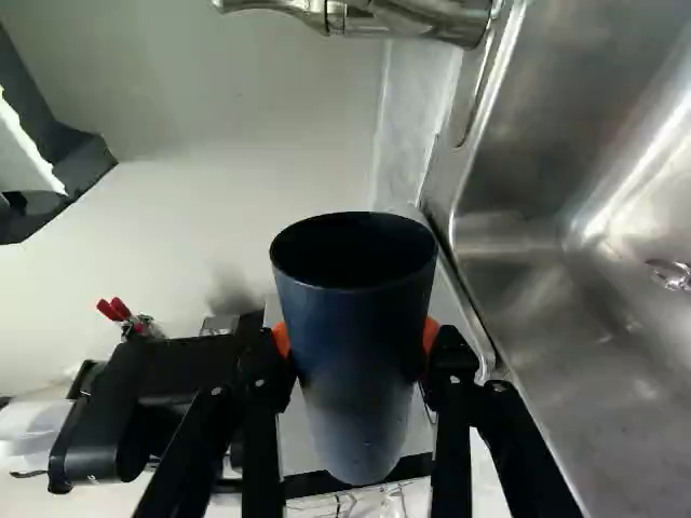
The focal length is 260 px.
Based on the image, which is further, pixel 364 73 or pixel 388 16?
pixel 364 73

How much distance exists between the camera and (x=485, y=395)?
11.9cm

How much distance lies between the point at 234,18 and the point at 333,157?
216 mm

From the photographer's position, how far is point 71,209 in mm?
470

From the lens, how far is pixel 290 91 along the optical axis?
383mm

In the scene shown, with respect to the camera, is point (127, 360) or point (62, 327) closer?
point (127, 360)

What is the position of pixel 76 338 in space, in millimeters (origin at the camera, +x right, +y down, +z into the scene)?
(-810, 200, 730)

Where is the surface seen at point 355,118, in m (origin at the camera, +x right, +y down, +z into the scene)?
(0.001, -0.247, 0.421)

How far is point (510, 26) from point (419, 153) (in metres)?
0.209

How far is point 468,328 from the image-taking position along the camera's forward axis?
11.60 inches

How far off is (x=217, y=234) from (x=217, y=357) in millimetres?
254

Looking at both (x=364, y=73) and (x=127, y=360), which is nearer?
(x=364, y=73)

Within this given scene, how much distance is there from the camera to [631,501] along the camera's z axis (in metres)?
0.193

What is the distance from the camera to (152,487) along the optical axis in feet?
0.269

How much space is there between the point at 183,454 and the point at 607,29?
0.454 metres

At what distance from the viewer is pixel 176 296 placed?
663mm

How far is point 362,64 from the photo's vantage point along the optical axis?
0.371 metres

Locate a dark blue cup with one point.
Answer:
(357, 366)
